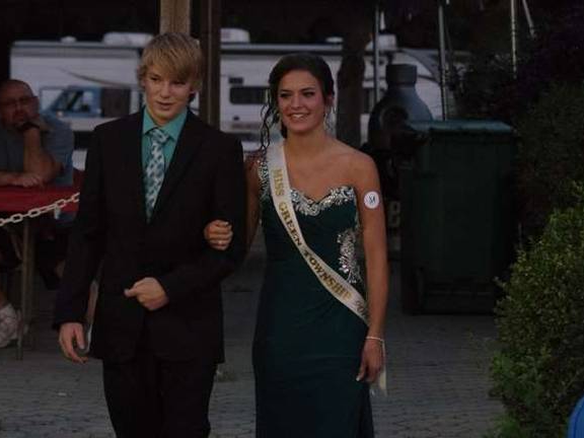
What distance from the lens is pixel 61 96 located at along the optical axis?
3497 centimetres

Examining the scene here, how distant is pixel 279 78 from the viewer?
5489 mm

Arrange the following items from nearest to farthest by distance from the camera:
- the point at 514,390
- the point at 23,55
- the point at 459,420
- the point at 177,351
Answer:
1. the point at 177,351
2. the point at 514,390
3. the point at 459,420
4. the point at 23,55

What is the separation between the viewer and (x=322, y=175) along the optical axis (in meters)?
5.37

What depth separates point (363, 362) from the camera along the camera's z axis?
17.7 feet

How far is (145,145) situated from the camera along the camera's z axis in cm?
524

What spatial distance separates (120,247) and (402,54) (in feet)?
93.3

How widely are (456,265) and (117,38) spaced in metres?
22.8

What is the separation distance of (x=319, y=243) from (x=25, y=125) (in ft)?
18.8

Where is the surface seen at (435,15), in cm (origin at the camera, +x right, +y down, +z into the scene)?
(161, -228, 2004)

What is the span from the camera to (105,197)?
522 centimetres

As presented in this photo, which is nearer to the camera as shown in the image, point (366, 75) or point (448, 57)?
point (448, 57)

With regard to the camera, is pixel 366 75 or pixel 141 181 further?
pixel 366 75

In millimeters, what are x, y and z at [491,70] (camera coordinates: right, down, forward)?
(1837, -1370, 16442)

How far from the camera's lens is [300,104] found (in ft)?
17.7

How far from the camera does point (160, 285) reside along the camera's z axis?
506 centimetres

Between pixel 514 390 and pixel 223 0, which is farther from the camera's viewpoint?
pixel 223 0

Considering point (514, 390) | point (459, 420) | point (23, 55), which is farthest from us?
point (23, 55)

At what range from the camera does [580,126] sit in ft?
34.5

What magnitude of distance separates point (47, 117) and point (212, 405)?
3.30 metres

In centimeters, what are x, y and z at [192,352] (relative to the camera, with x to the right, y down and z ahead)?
(-29, 38, 515)

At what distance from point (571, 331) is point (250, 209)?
1189 mm

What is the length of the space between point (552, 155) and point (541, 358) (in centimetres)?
500
